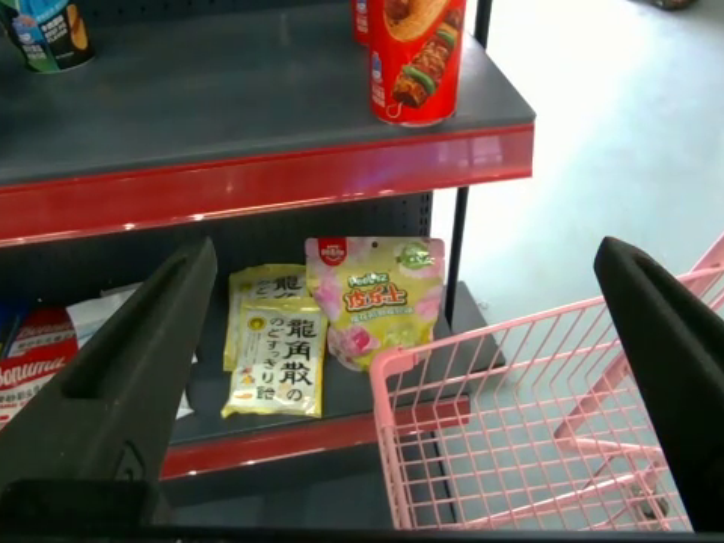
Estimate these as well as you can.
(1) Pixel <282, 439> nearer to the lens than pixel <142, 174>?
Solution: No
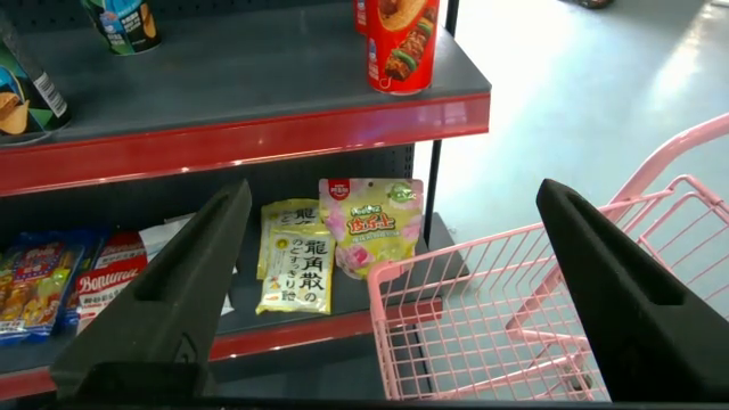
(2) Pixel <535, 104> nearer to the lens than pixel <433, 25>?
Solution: No
